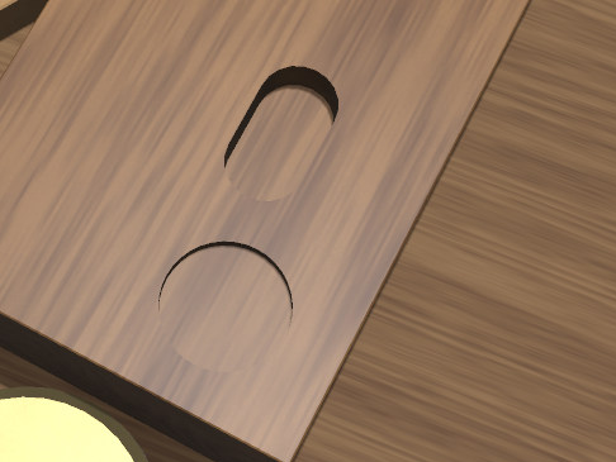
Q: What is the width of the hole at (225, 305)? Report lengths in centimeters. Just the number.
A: 4
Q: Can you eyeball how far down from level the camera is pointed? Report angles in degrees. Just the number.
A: 73
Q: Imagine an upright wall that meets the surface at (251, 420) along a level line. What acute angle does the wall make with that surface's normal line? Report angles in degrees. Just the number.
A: 0
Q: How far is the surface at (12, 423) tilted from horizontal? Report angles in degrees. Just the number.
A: 0
